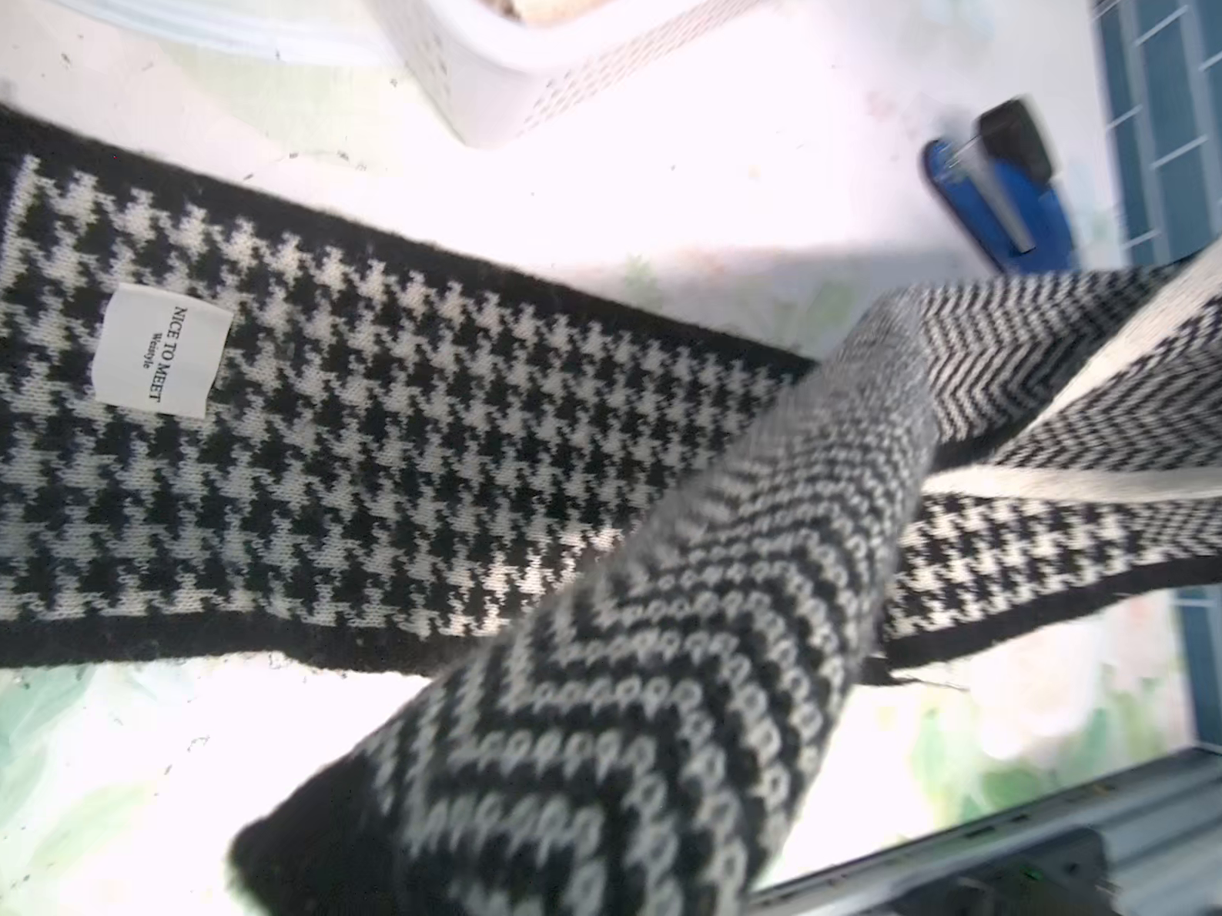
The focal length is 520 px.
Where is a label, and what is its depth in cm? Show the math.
Position in the image: (160, 357)
Edges: (146, 411), (173, 292)
Size in the image = sqrt((173 - 146)^2 + (411 - 292)^2) = 122 px
Physical size: about 4.7 cm
Distance from the camera = focal length * physical size / size in the image = 520 * 4.7 / 122 = 20.0 cm
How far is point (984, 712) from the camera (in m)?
0.361
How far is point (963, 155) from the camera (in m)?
0.378
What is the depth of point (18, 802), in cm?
18.5
